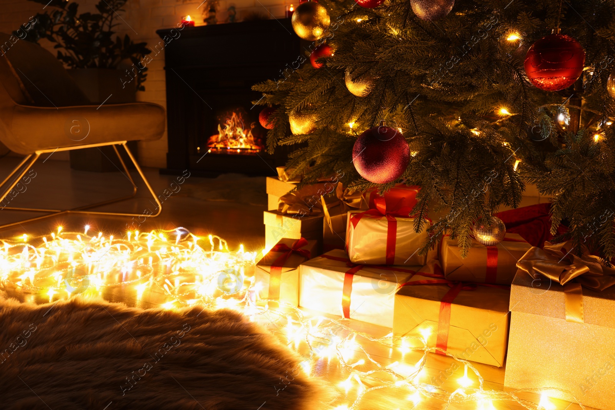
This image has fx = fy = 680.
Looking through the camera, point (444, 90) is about 101 centimetres away.
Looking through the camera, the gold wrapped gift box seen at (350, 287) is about 111 centimetres away.
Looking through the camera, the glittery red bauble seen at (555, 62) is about 87 centimetres away.
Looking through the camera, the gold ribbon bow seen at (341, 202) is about 129 centimetres away.
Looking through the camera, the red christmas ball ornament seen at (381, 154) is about 87 centimetres away.
